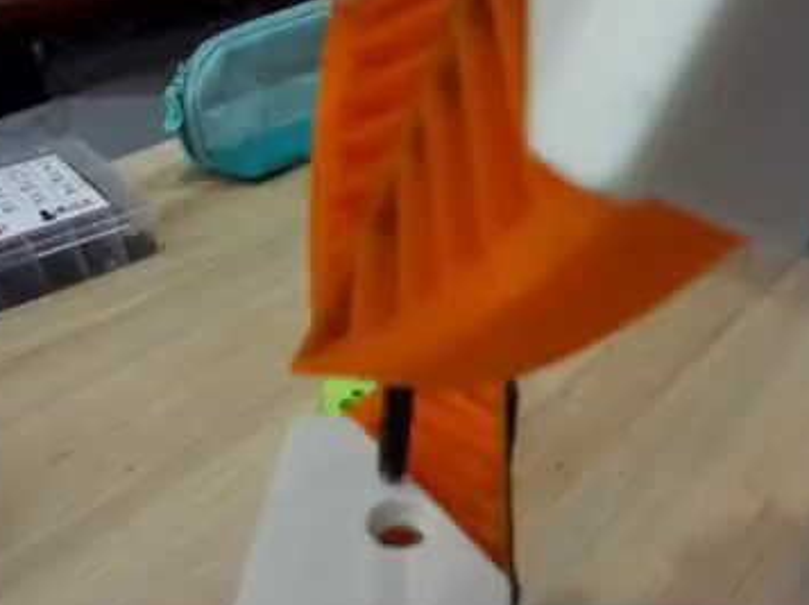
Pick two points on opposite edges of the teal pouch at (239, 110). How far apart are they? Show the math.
True size ~ 11.1 cm
Edges: (231, 176), (250, 21)
Size in the image = sqrt((250 - 231)**2 + (176 - 21)**2) = 156 px
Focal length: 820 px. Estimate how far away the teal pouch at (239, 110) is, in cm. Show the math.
Distance from the camera = focal length * true size / size in the image = 820 * 11.1 / 156 = 58.3 cm
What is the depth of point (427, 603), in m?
0.096
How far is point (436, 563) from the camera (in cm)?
10.1
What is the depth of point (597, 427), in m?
0.413
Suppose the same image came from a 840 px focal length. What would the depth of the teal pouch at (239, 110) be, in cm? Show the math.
Distance from the camera = focal length * true size / size in the image = 840 * 11.1 / 156 = 59.8 cm
